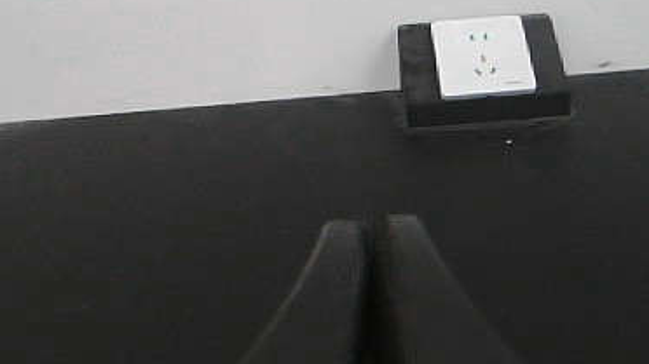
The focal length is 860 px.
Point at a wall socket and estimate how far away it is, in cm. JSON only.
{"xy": [484, 60], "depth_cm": 77.7}
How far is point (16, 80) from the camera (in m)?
0.82
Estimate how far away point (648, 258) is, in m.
0.56
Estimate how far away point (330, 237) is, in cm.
11.2
